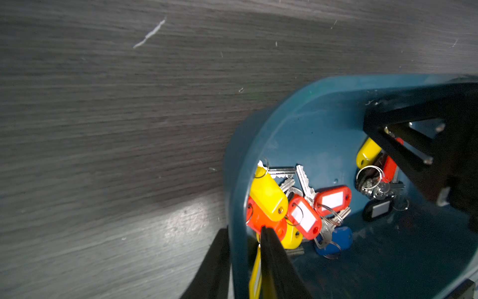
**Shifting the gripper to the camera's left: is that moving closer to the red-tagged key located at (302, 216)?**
no

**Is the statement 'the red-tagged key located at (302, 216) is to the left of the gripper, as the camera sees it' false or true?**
false

